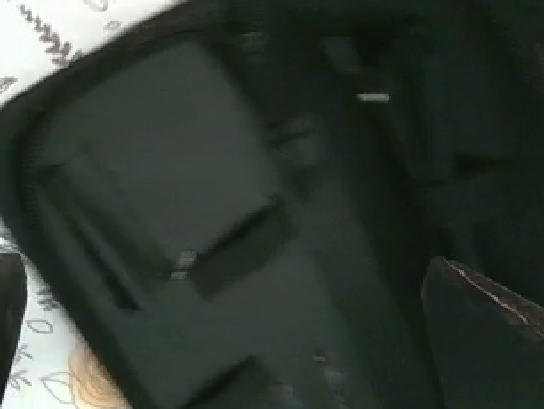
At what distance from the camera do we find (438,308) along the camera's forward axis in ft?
0.474

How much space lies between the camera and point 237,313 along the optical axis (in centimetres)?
26.7

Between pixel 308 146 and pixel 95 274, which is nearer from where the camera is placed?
pixel 95 274

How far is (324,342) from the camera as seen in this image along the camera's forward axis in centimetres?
29.0

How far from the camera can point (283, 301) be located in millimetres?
274

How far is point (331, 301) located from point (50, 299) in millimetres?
111

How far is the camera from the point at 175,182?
23.7cm

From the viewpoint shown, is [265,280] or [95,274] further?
[265,280]

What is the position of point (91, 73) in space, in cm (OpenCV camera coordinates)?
(-5.6, -4.1, 21.3)

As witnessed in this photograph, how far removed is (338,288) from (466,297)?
0.511ft

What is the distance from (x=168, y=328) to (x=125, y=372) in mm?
23

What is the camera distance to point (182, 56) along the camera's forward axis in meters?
0.224

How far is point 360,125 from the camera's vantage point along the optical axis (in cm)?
26.3

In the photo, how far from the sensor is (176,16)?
0.221 m

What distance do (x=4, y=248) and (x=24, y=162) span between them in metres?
0.029

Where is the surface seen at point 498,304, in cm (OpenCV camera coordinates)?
(3.7, 1.6, 11.5)

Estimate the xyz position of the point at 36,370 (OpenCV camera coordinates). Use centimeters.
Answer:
(-8.2, 5.7, 23.8)

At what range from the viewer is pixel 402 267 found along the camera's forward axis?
0.956 ft

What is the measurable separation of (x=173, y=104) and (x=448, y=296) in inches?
4.85

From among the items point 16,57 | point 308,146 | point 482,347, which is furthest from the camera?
point 308,146

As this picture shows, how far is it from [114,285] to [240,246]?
0.048 m

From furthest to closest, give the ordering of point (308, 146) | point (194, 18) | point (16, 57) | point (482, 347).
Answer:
point (308, 146), point (194, 18), point (16, 57), point (482, 347)

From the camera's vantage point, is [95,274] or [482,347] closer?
[482,347]
